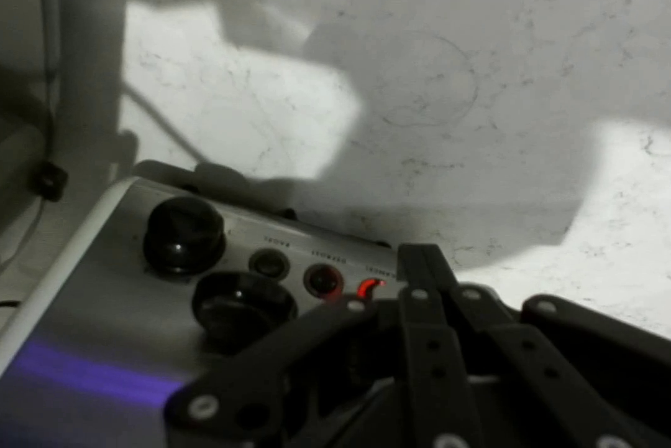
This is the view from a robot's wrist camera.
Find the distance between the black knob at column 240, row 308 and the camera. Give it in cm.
Approx. 13.9 cm.
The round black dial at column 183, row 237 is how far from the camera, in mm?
Approx. 162 mm.
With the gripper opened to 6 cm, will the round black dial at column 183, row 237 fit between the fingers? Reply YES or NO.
YES.
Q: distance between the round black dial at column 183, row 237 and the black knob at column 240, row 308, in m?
Approx. 0.040 m.
